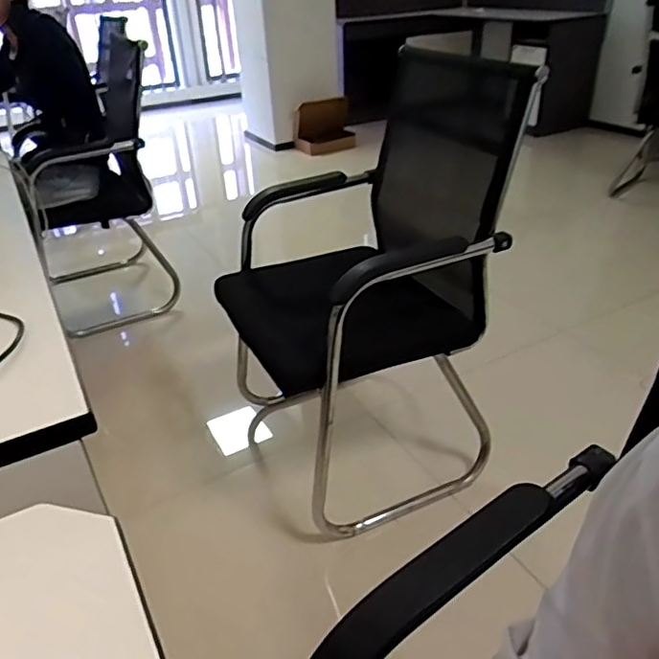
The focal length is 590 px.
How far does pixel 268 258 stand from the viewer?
2567 mm

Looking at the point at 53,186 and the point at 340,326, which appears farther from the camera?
the point at 53,186

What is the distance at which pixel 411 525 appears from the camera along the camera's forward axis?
1.307m

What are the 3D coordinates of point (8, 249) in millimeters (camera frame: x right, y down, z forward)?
(-631, -157, 1150)

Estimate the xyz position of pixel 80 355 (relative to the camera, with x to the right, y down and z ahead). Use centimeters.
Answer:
(-82.6, 8.8, 194.8)

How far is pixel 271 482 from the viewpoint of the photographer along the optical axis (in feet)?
5.059

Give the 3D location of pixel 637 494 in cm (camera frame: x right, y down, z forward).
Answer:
(12.5, 6.7, 23.7)

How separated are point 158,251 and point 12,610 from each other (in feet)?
6.034

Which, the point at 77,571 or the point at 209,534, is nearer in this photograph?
the point at 77,571

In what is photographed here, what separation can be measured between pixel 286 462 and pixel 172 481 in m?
0.622

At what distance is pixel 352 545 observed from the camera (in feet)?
4.199

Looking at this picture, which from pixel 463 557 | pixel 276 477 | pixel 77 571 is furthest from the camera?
pixel 276 477

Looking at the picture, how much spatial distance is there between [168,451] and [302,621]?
99.4 cm

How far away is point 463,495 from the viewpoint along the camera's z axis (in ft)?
4.488

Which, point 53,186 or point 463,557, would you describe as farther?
point 53,186

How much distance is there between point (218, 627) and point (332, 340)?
1.947ft

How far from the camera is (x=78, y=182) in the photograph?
1.886m

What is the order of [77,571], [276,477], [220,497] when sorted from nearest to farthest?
[77,571] → [220,497] → [276,477]

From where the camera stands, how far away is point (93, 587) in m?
0.411

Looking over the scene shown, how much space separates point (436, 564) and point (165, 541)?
2.868 feet

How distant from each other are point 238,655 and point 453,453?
701 millimetres

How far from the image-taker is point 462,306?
1313 millimetres

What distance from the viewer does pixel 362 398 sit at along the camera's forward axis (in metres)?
1.642
